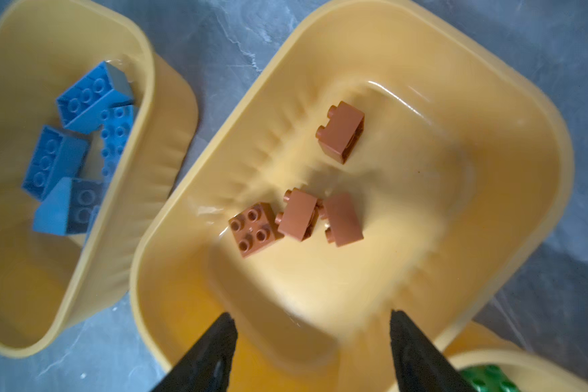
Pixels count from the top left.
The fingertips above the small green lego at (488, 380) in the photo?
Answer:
yes
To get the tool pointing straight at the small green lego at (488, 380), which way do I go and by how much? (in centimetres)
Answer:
right 11, down 7
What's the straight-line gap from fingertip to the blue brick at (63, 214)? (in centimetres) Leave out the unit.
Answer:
24
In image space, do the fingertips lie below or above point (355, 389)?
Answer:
above
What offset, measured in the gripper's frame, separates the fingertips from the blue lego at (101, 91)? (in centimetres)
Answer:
left 19, up 7, forward 16
